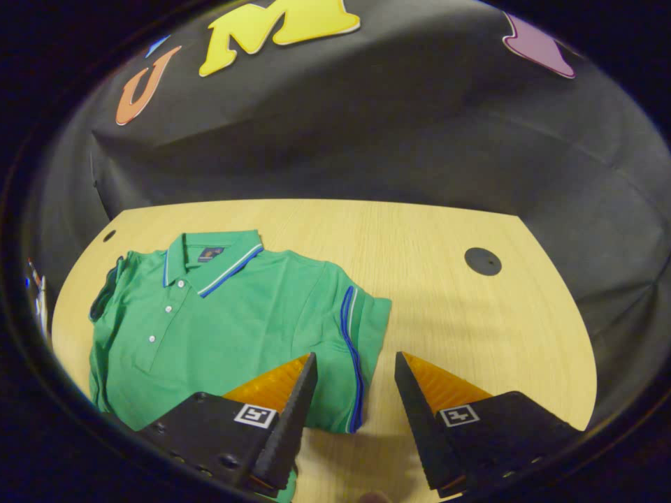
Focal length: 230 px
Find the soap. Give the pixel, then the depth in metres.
not in this picture
Locate the wooden table with one point.
467,327
